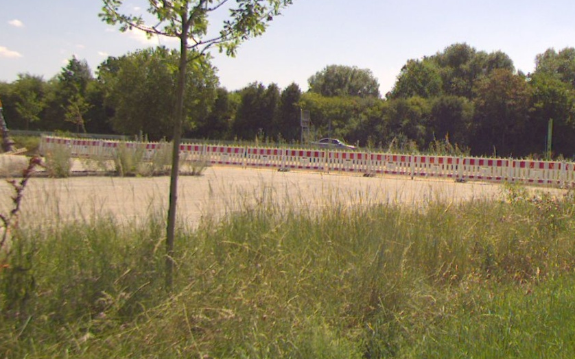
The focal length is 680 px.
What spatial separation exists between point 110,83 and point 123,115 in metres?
2.70

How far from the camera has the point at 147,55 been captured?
5040 cm

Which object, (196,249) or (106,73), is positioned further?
(106,73)

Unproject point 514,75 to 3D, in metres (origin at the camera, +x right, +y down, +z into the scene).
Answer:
(24.94, -11.03, 72.39)

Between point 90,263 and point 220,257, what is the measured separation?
1.22 m

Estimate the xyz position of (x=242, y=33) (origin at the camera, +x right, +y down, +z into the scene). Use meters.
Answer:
(-0.35, -1.14, 5.56)

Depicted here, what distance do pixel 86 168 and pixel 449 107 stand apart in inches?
2247

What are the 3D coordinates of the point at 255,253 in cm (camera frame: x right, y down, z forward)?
(-28, 67, 649)

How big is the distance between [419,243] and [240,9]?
2544 millimetres

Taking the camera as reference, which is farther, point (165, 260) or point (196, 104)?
point (196, 104)

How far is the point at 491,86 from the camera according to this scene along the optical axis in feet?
245

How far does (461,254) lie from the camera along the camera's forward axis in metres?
6.88

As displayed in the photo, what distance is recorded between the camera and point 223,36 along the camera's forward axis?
18.5 feet

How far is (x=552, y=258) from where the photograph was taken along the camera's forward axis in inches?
260

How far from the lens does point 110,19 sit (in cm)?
531

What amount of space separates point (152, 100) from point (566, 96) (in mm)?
46321

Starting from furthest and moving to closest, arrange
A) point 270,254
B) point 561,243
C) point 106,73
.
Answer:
1. point 106,73
2. point 561,243
3. point 270,254

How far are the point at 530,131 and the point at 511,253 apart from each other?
72672 millimetres

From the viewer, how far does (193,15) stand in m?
5.69

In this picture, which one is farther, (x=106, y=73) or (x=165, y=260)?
(x=106, y=73)

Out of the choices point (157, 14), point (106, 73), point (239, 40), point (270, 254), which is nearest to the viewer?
point (157, 14)

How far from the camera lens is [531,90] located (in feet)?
234

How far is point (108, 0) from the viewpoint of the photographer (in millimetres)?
5539
